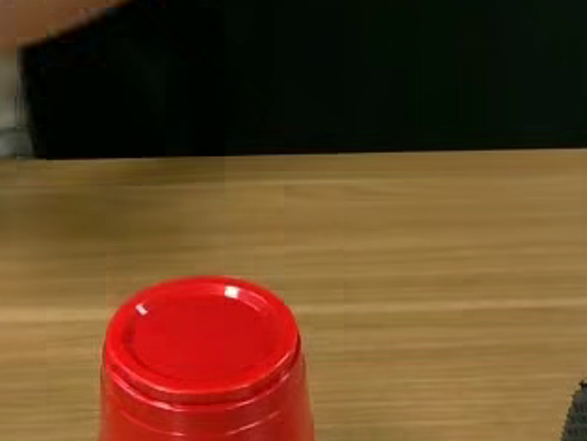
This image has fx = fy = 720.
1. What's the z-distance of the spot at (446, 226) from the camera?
534 millimetres
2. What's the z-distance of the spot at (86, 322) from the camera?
421 millimetres
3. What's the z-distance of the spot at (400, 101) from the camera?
883 millimetres
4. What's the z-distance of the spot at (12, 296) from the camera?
441 millimetres
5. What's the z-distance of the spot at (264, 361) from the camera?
220 millimetres
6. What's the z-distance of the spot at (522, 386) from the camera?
388 millimetres
